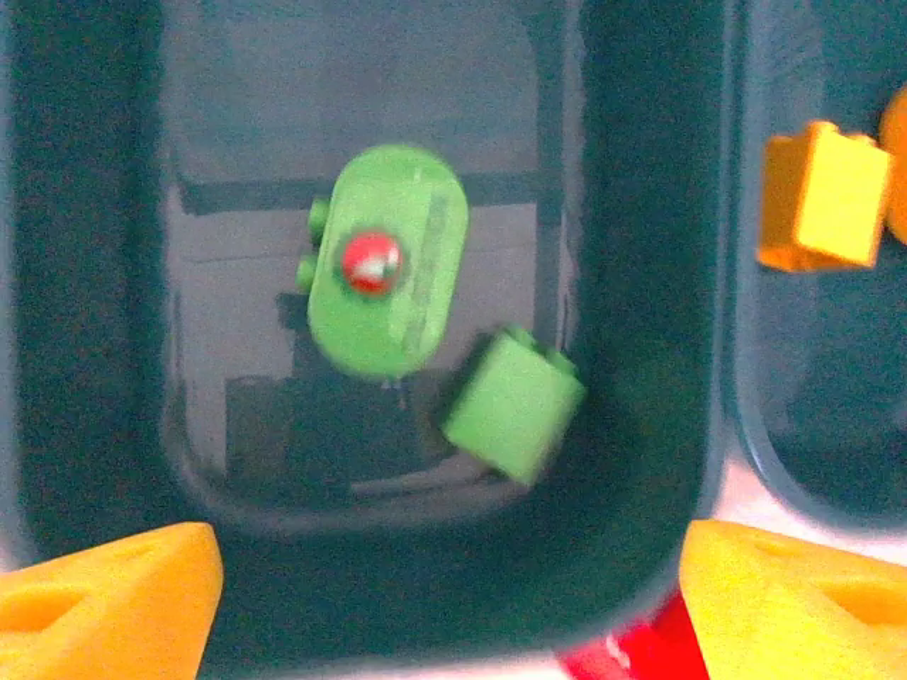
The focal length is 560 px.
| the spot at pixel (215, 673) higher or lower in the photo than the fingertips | Lower. |
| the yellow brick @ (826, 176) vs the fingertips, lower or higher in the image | Higher. |
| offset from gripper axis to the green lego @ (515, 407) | Right by 0.9 inches, then down by 1.0 inches. |
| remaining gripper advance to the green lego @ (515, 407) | 3.3 inches. |
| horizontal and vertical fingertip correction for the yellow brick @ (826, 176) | Right by 4.9 inches, then up by 1.7 inches. |
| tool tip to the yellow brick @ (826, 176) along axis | 4.6 inches. |
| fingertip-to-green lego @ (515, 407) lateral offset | Right by 0.9 inches. |
